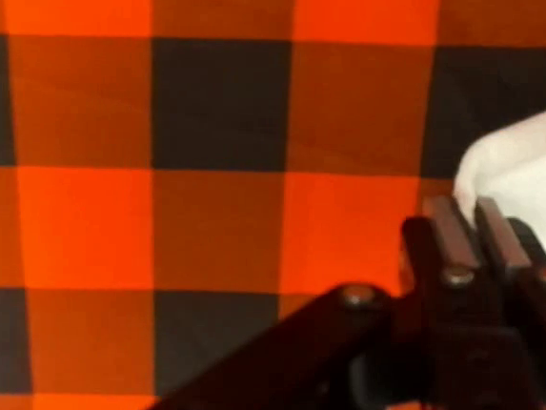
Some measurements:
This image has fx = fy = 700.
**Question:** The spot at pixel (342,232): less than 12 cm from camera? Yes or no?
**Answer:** No

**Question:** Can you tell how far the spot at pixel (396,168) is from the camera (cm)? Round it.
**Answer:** About 21 cm

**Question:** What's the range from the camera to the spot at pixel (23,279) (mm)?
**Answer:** About 232 mm

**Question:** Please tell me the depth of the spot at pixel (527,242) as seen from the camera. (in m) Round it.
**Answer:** About 0.15 m

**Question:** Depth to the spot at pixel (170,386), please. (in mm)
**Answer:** About 243 mm

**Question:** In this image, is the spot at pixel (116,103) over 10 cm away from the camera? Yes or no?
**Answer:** Yes

